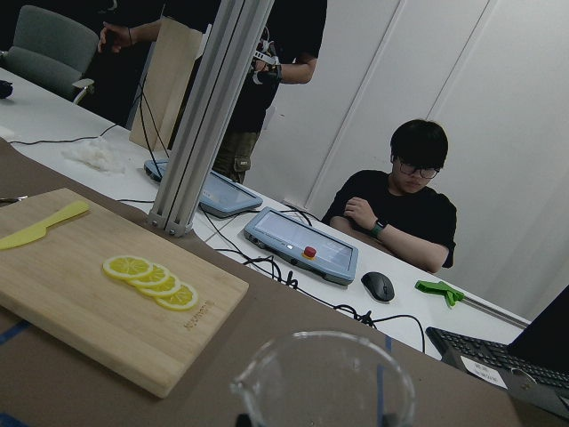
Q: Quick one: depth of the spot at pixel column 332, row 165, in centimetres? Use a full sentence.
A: The range from the camera to the spot at pixel column 332, row 165 is 250.2 centimetres.
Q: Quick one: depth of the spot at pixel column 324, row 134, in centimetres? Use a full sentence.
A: The range from the camera to the spot at pixel column 324, row 134 is 246.7 centimetres.
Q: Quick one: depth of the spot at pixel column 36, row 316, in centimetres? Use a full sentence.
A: The range from the camera to the spot at pixel column 36, row 316 is 40.4 centimetres.
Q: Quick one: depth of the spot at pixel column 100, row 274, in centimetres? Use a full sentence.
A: The range from the camera to the spot at pixel column 100, row 274 is 49.2 centimetres.
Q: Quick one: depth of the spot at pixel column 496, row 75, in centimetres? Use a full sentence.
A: The range from the camera to the spot at pixel column 496, row 75 is 220.2 centimetres.
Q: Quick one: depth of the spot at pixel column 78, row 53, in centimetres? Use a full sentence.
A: The range from the camera to the spot at pixel column 78, row 53 is 236.2 centimetres.
